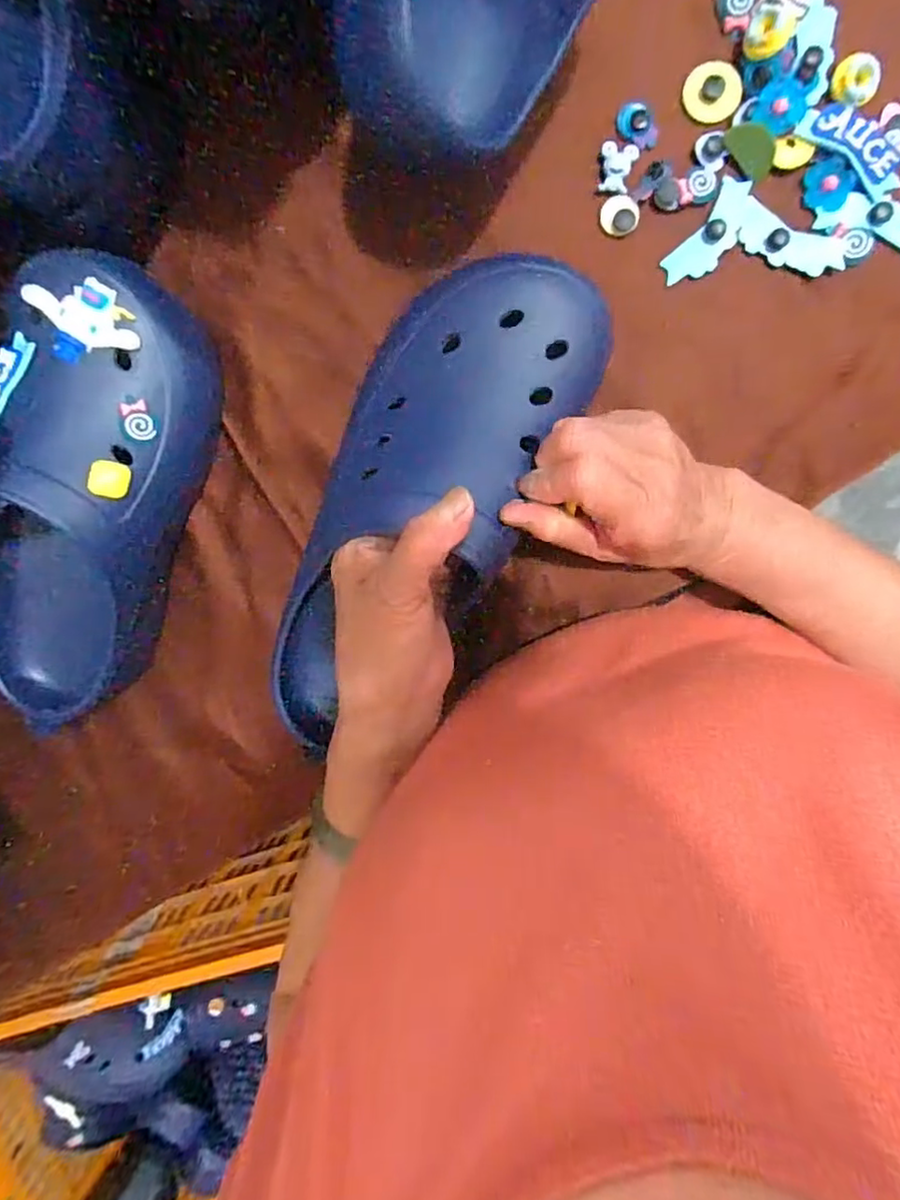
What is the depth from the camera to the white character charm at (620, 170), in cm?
33.5
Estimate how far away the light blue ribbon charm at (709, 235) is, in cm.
33.2
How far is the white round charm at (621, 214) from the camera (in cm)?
33.9
